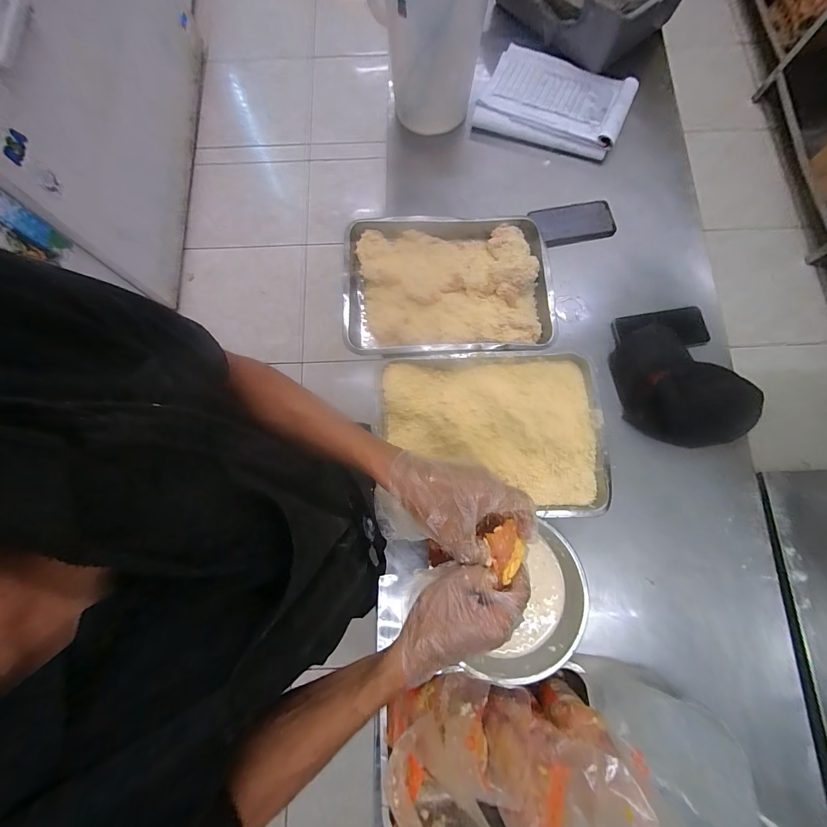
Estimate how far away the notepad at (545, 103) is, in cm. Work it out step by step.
Opposite edges: (485, 85), (623, 124)
Actual size ≈ 32.1 cm
Size in the image = sqrt((623 - 485)^2 + (124 - 85)^2) = 143 px
Focal length ≈ 350 px
Depth = focal length * actual size / size in the image = 350 * 32.1 / 143 = 78.6 cm
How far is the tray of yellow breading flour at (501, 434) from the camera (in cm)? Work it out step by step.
Opposite edges: (384, 434), (603, 436)
Actual size ≈ 37.7 cm
Size in the image = sqrt((603 - 384)^2 + (436 - 434)^2) = 219 px
Depth = focal length * actual size / size in the image = 350 * 37.7 / 219 = 60.3 cm
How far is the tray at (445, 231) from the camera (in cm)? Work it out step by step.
Opposite edges: (343, 288), (550, 280)
Actual size ≈ 39.4 cm
Size in the image = sqrt((550 - 343)^2 + (288 - 280)^2) = 207 px
Depth = focal length * actual size / size in the image = 350 * 39.4 / 207 = 66.6 cm
